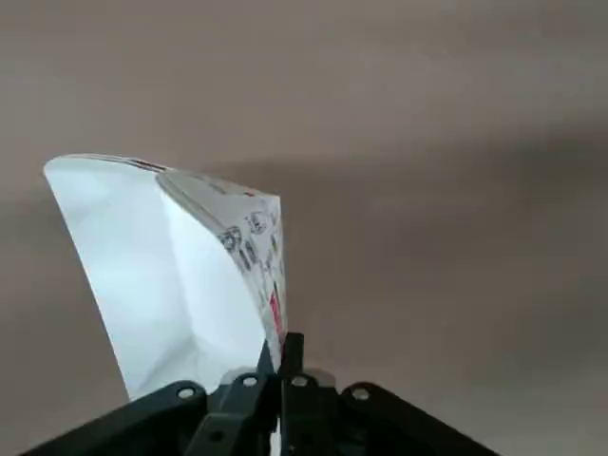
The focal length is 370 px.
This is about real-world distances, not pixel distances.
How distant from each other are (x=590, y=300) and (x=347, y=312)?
7.99 inches

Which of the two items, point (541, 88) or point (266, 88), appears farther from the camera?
point (541, 88)

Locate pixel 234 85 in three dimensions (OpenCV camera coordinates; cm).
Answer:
(-4.3, -8.9, 22.3)

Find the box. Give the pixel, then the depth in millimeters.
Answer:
(161, 265), 164 millimeters

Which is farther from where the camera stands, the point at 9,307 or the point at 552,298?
the point at 552,298

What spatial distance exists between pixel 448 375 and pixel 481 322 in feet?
0.166

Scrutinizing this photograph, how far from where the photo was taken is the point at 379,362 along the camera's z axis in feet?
0.929

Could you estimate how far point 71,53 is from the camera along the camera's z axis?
0.208 m

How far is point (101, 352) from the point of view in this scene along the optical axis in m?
0.248

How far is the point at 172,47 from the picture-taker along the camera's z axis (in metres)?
0.214

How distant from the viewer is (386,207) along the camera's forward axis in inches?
10.04

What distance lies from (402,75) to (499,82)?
0.068 metres

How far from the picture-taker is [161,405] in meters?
0.098

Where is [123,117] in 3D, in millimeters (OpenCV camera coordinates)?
(-109, -69, 219)

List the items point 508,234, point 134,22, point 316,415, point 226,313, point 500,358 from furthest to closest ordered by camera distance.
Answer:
point 500,358, point 508,234, point 134,22, point 226,313, point 316,415

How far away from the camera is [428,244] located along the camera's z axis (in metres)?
0.266

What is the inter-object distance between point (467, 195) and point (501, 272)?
0.226 ft

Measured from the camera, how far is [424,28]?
229mm
